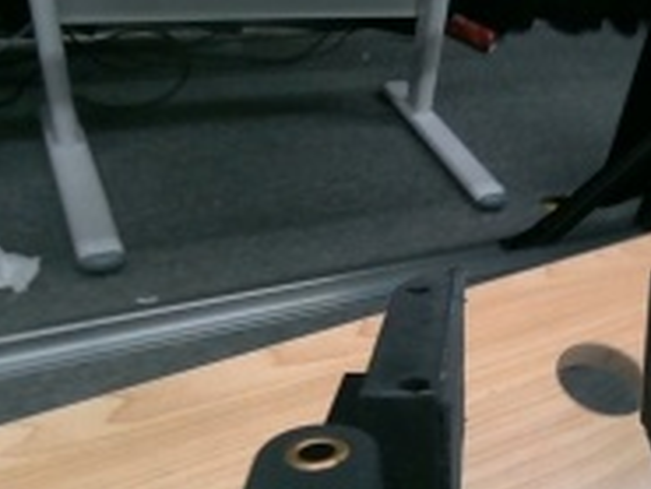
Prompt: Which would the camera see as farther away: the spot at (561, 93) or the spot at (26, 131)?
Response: the spot at (561, 93)

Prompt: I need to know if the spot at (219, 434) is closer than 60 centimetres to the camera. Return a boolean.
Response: true

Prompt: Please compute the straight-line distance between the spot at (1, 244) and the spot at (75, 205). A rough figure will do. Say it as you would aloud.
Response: thirteen centimetres

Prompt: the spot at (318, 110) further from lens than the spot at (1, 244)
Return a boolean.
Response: true

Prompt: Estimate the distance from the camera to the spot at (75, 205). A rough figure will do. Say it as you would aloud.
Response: one hundred forty-two centimetres

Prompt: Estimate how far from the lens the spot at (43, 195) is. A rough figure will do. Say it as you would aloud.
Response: one hundred fifty centimetres

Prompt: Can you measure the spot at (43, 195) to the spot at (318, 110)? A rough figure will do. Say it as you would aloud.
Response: sixty-two centimetres

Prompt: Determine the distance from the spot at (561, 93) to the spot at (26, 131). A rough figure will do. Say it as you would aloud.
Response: one hundred twenty-nine centimetres

